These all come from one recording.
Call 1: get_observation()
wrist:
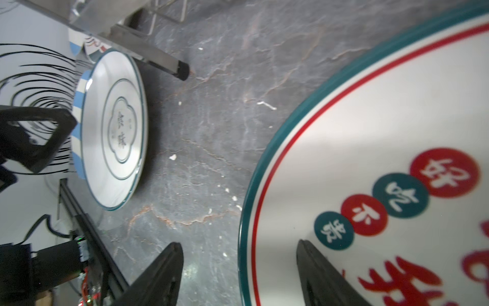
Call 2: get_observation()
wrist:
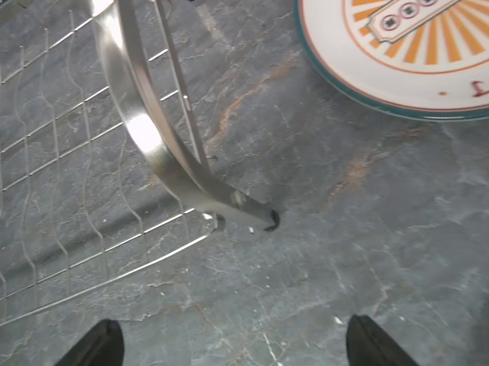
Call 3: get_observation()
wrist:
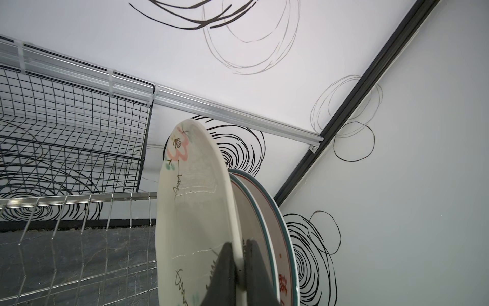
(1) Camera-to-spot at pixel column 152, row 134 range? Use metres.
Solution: 0.43 m
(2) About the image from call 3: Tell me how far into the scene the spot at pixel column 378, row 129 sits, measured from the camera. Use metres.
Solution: 0.47 m
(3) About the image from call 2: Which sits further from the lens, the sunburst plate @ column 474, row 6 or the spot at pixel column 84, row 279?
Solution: the spot at pixel column 84, row 279
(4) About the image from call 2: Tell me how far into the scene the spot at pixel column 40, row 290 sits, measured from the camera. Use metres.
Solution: 0.28 m
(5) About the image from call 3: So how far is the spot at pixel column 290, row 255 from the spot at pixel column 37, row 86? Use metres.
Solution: 0.45 m
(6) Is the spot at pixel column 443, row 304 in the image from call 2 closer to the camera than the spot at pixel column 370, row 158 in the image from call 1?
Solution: nope
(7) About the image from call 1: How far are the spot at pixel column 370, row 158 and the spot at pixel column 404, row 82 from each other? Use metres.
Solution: 0.03 m
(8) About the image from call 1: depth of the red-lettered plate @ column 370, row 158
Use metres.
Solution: 0.08 m
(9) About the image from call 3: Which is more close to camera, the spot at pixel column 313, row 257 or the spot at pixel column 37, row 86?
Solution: the spot at pixel column 37, row 86
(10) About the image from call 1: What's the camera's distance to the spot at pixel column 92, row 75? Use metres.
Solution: 0.26 m
